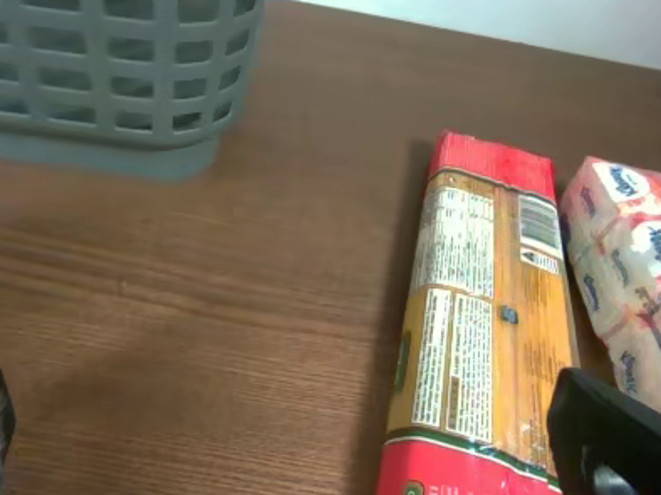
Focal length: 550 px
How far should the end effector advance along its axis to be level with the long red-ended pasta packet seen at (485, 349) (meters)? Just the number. 0.125
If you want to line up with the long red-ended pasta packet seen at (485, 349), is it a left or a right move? right
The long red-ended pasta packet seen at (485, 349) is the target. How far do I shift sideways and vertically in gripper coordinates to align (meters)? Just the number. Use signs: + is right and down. (0.092, 0.097)
